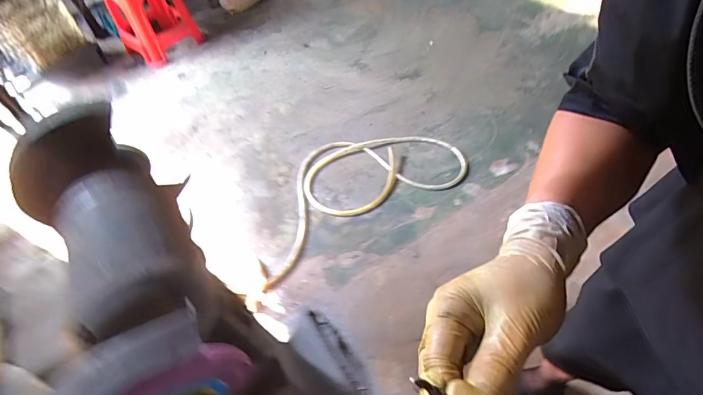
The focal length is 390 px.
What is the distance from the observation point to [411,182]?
5.188 feet

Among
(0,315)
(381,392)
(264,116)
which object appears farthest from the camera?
(264,116)

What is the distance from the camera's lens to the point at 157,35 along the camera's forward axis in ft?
6.977

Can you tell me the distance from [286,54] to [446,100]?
0.953 meters

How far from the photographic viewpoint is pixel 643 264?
523 millimetres

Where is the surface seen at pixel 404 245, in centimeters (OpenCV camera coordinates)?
(19.2, 17.4, 142.4)

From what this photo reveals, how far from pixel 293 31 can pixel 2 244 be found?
1.794 meters

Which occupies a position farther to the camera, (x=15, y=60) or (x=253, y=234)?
(x=15, y=60)

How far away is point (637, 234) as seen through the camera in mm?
530

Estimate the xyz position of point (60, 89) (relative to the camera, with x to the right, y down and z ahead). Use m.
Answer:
(-1.585, -0.587, 2.132)

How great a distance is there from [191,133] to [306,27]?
3.421ft

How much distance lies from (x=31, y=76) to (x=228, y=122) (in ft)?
3.653

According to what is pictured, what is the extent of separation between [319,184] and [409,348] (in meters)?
0.732

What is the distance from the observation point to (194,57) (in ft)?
7.070

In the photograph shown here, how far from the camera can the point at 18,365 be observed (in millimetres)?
1105

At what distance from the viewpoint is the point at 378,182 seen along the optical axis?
161.6 cm

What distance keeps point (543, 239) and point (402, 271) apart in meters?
1.103

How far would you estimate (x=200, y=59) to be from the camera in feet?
7.009

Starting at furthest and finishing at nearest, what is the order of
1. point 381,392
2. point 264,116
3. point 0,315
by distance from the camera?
point 264,116
point 0,315
point 381,392

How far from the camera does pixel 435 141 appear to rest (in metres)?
1.737

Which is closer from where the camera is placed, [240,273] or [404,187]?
[240,273]

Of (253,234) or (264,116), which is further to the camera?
(264,116)

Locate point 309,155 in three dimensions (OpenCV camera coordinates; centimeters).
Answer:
(-18.4, -18.4, 170.8)
